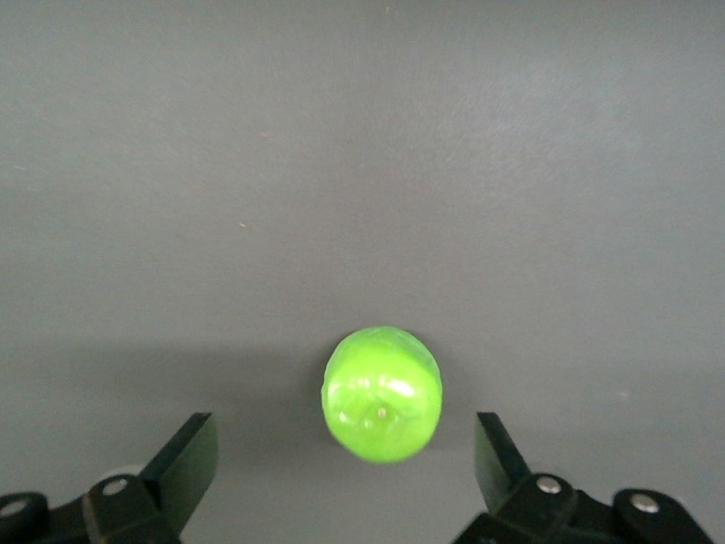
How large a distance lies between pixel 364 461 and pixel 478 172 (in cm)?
21.9

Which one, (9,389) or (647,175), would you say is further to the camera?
(9,389)

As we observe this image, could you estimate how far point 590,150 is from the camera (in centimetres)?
29.7

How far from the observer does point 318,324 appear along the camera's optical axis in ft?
1.011

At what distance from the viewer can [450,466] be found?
311 mm

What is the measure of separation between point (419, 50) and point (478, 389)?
9.34 inches

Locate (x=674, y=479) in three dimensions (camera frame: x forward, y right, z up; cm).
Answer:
(30.7, 21.8, -14.6)

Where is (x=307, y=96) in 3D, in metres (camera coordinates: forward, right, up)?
(0.300, -0.040, 0.122)

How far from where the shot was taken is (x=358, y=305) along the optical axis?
12.07 inches

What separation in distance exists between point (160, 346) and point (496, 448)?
264 mm

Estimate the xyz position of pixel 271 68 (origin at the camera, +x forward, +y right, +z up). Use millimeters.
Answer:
(300, -65, 141)

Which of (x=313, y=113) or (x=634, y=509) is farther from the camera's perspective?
(x=313, y=113)

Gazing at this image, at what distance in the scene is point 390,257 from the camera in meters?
0.304

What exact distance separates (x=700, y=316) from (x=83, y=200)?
44.0 cm

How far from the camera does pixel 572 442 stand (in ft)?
1.008

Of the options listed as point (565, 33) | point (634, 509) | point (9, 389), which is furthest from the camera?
point (9, 389)

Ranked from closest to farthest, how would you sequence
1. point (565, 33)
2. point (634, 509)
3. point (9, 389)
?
point (634, 509), point (565, 33), point (9, 389)

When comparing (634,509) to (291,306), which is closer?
(634,509)

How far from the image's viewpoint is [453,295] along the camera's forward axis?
304 mm

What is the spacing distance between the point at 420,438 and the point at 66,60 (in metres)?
0.347

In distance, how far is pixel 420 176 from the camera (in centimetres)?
30.1

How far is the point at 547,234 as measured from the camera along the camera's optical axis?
0.985 feet

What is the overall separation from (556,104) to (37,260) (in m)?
0.381
